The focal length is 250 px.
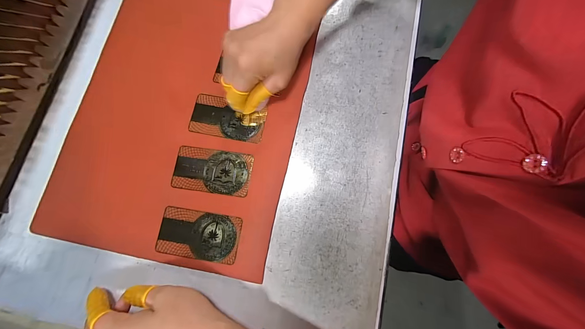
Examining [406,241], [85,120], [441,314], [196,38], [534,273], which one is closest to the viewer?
[534,273]

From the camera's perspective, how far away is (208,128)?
29.2 centimetres

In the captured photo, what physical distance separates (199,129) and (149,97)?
0.081 m

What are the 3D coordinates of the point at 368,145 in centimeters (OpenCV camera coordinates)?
(8.9, -2.3, 29.2)

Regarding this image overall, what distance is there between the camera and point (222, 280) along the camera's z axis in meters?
0.261

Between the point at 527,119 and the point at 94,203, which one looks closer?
the point at 527,119

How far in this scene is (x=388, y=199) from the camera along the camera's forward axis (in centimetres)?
27.9

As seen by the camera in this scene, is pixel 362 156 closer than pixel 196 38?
Yes

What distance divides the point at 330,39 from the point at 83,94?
312mm

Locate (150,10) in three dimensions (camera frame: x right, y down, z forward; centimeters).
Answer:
(-19.1, -20.7, 33.8)

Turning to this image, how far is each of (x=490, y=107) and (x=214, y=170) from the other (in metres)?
0.256

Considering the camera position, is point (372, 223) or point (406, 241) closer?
point (372, 223)

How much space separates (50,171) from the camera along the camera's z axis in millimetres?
285

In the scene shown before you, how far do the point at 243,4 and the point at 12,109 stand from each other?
278 mm

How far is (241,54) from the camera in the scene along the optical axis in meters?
0.239

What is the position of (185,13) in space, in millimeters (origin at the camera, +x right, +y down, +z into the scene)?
(-147, -207, 345)

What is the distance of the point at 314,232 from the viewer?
0.897 feet

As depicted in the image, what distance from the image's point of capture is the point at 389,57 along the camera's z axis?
1.038ft

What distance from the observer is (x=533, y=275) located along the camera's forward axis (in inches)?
5.66

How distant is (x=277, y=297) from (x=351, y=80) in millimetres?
263

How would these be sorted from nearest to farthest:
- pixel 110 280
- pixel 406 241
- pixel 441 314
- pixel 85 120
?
pixel 110 280, pixel 85 120, pixel 406 241, pixel 441 314

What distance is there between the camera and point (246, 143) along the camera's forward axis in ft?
0.943

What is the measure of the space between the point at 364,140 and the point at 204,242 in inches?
8.26
